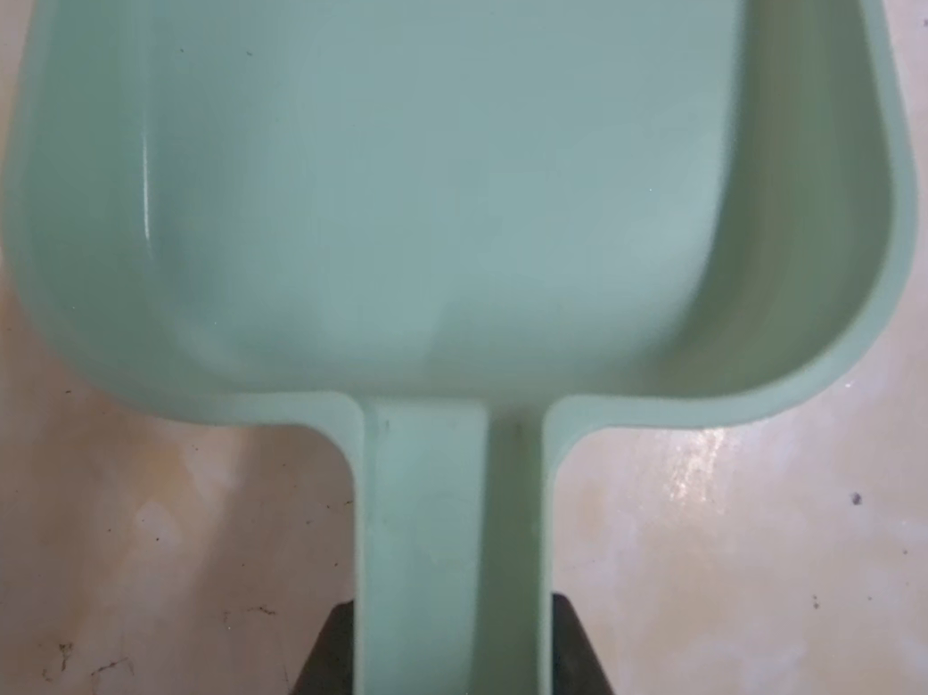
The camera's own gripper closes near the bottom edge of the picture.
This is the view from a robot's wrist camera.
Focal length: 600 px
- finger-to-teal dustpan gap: 8 centimetres
